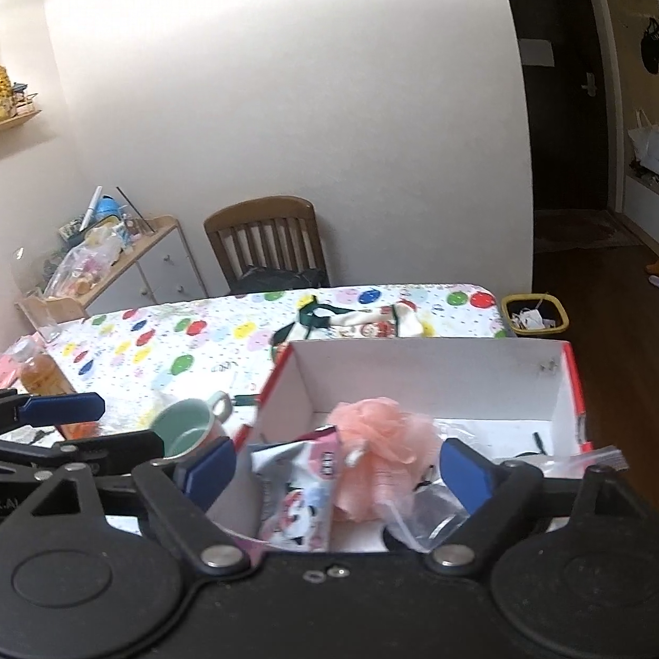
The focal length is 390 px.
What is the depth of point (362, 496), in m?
0.294
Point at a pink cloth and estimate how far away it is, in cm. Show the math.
Position in the image: (401, 443)
Edge pixels: (382, 397), (389, 500)
Apparent size = √((389 − 382)² + (500 − 397)²) = 103 px
Real size ≈ 8.5 cm
Depth = focal length × real size / apparent size = 390 × 8.5 / 103 = 32.2 cm
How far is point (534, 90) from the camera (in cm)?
191.0
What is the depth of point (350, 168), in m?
1.128
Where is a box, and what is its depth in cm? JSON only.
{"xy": [510, 390], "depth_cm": 34.8}
